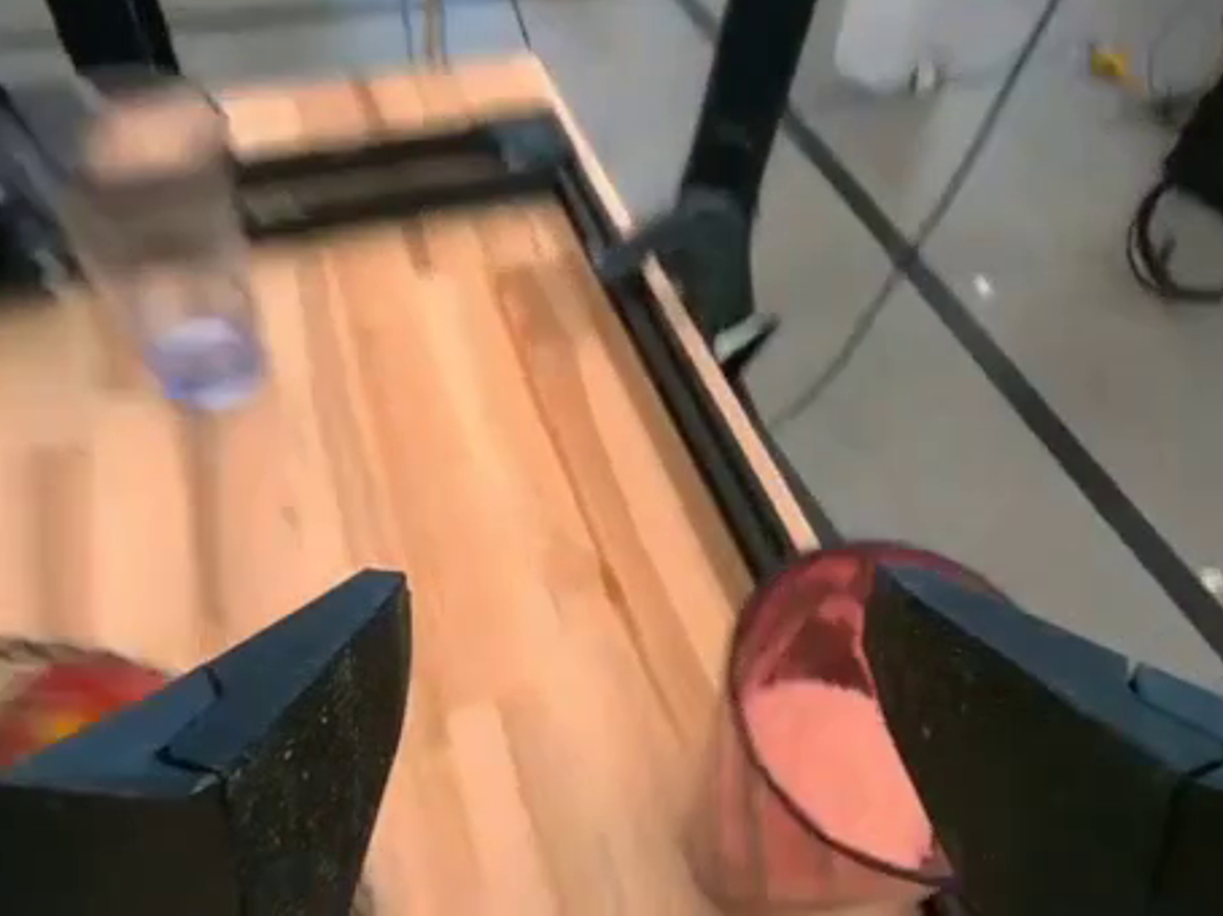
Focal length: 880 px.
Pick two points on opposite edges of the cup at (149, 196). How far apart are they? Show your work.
Actual size ≈ 16.1 cm
Edges: (129, 76), (186, 406)
Size in the image = sqrt((186 - 129)^2 + (406 - 76)^2) = 335 px
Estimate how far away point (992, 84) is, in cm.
227.7
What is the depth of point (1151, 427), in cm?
154.4
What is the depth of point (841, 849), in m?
0.22
